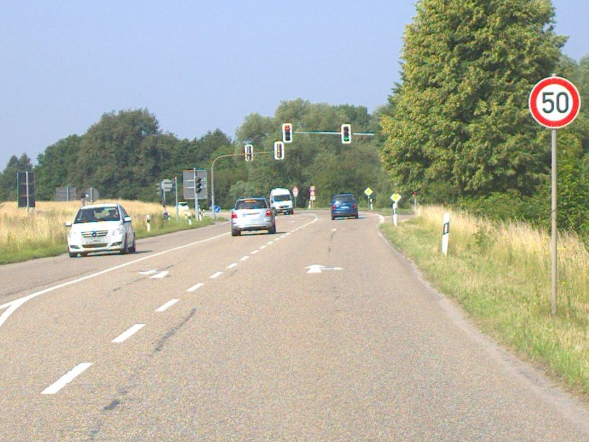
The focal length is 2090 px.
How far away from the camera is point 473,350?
68.6ft

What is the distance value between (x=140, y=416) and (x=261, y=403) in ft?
4.07

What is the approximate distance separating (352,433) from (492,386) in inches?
145

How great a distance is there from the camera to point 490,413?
589 inches

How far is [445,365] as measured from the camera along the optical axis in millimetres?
19125

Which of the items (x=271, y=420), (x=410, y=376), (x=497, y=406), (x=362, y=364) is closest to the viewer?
(x=271, y=420)

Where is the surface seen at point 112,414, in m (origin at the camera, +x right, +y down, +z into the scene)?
(-1.27, 1.34, 14.61)

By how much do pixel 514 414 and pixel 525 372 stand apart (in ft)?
12.2

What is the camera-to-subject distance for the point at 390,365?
1904 cm

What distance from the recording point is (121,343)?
21.7 m

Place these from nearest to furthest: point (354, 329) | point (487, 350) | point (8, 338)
point (487, 350), point (8, 338), point (354, 329)

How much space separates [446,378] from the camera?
58.3 ft

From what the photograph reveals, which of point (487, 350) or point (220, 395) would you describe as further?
point (487, 350)

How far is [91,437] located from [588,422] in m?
3.48

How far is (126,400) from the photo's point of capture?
51.4 ft

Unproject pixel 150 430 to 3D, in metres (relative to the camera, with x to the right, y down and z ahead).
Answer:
(-0.94, 1.36, 13.65)

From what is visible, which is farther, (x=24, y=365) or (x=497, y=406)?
(x=24, y=365)

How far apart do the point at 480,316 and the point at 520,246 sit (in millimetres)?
20493

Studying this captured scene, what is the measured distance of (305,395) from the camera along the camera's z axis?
16016 millimetres

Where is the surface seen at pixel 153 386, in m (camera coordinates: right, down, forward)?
(-1.14, 1.32, 16.89)

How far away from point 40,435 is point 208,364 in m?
5.92

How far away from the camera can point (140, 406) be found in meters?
15.2

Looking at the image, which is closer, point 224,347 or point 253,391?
point 253,391
